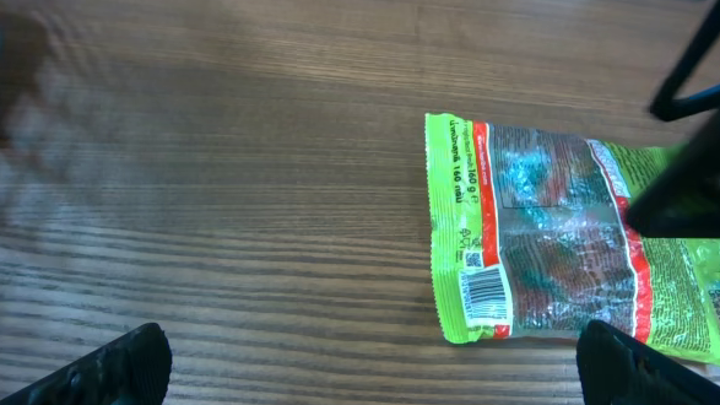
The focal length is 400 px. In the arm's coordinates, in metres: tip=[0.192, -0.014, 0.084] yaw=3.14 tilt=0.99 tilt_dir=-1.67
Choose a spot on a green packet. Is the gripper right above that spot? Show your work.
Green packet: at (545, 268)
Spot straight below the gripper: (340, 388)
Gap right in the image ≈ 0.101 m
Gap up in the image ≈ 0.057 m
Image right, in the arm's axes = (cos(yaw), sin(yaw)) = (cos(3.14), sin(3.14)) = (-1.000, 0.002)
Image up, in the arm's axes = (-sin(yaw), cos(yaw)) = (-0.002, -1.000)
Move = gap right * image right + gap up * image up = 0.101 * (-1.000, 0.002) + 0.057 * (-0.002, -1.000) = (-0.101, -0.057) m
Goal = tip + move = (0.192, -0.014) + (-0.101, -0.057) = (0.091, -0.071) m
Distance to move = sqrt((-0.101)^2 + (-0.057)^2) = 0.116 m
Lined up (within 0.02 m)? 0.116 >= 0.02, so no
